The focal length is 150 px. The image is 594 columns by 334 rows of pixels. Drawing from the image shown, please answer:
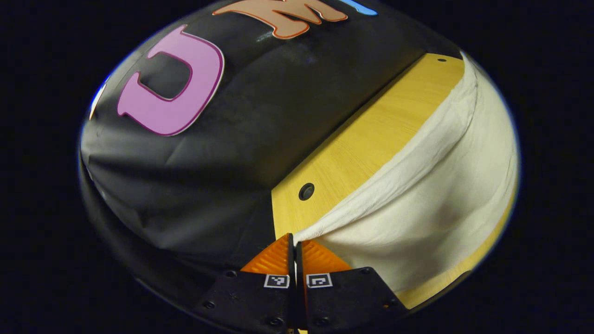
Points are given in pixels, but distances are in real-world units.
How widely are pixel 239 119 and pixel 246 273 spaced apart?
306 millimetres

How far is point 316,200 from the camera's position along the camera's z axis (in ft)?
1.098

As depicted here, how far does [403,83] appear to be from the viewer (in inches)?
11.52

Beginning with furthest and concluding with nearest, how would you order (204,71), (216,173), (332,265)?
(216,173)
(204,71)
(332,265)

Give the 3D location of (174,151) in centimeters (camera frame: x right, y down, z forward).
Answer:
(-28.6, -4.9, 25.9)

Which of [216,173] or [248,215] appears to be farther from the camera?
[248,215]

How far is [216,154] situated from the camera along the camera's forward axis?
0.310 metres

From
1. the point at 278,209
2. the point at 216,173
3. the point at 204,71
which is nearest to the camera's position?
the point at 204,71

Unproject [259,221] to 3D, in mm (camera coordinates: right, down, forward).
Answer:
(-129, 198, 471)

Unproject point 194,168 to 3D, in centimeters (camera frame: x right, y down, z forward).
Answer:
(-25.1, -0.4, 30.4)

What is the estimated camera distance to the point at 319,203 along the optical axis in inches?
12.55

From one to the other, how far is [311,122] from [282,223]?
1.004 feet

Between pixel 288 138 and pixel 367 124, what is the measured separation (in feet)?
0.704

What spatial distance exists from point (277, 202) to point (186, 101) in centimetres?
40.0

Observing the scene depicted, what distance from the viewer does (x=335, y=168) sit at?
351 mm

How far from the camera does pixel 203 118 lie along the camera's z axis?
248 mm

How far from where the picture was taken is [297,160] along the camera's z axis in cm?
42.0

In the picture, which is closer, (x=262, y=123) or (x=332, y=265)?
(x=332, y=265)

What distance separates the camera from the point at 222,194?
1.236ft

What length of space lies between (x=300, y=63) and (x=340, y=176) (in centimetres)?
29.9

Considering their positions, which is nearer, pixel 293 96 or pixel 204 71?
pixel 204 71

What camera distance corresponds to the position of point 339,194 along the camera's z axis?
0.293m

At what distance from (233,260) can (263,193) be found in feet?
1.125
